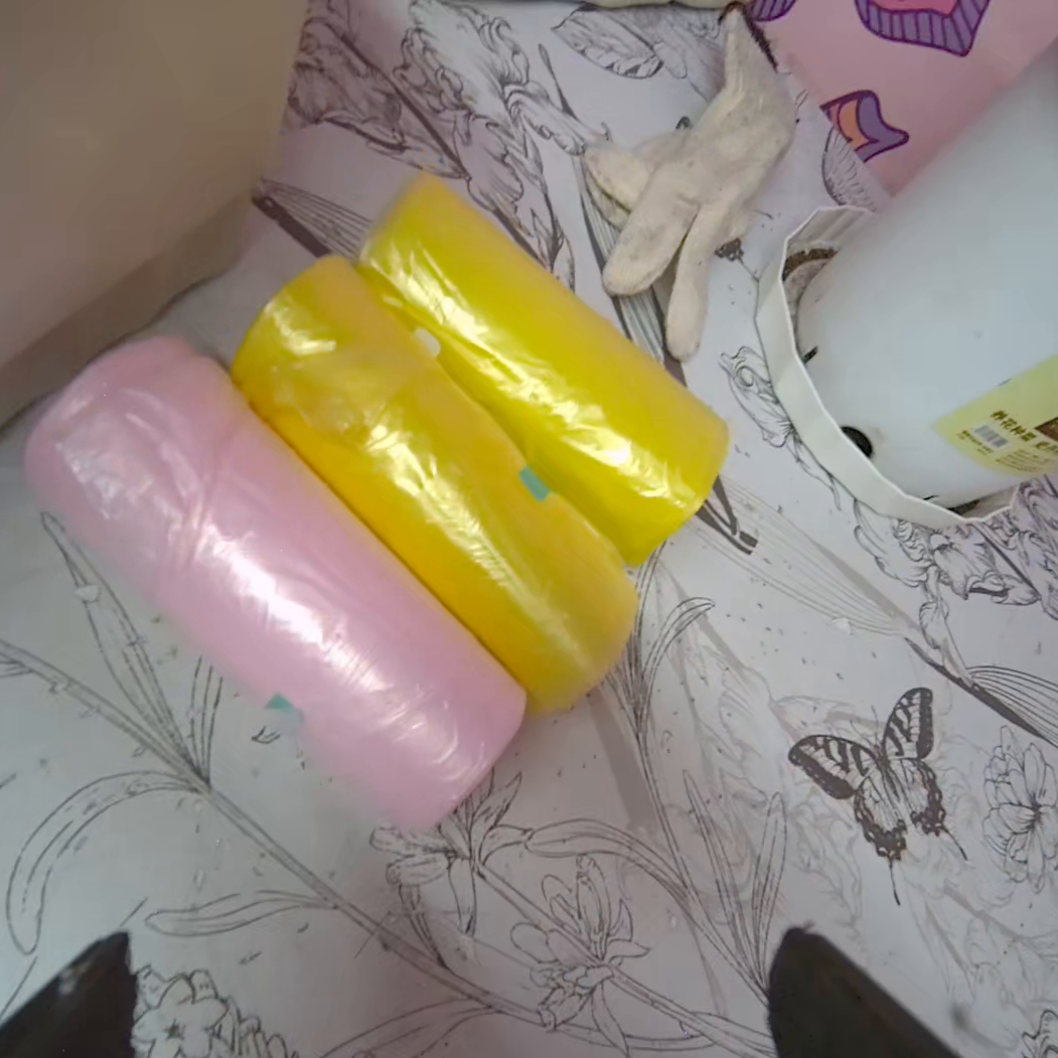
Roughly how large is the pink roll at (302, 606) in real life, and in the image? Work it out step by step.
Real size ≈ 12.8 cm
Edge pixels: (75, 379), (476, 780)
Size in pixels = √((476 - 75)² + (780 - 379)²) = 567 px
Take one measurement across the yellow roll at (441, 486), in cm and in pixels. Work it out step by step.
Real size ≈ 13.0 cm
Edge pixels: (270, 303), (610, 667)
Size in pixels = √((610 - 270)² + (667 - 303)²) = 498 px
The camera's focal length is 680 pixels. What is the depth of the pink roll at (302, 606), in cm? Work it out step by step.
Distance from the camera = focal length × real size / size in pixels = 680 × 12.8 / 567 = 15.4 cm
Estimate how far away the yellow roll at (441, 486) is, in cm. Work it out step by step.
Distance from the camera = focal length × real size / size in pixels = 680 × 13.0 / 498 = 17.8 cm
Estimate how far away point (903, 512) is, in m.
0.316
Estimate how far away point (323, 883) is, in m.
0.186
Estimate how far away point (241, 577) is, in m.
0.158
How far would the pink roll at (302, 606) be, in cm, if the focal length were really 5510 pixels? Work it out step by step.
Distance from the camera = focal length × real size / size in pixels = 5510 × 12.8 / 567 = 124.4 cm
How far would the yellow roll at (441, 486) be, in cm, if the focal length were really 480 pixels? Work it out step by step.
Distance from the camera = focal length × real size / size in pixels = 480 × 13.0 / 498 = 12.5 cm
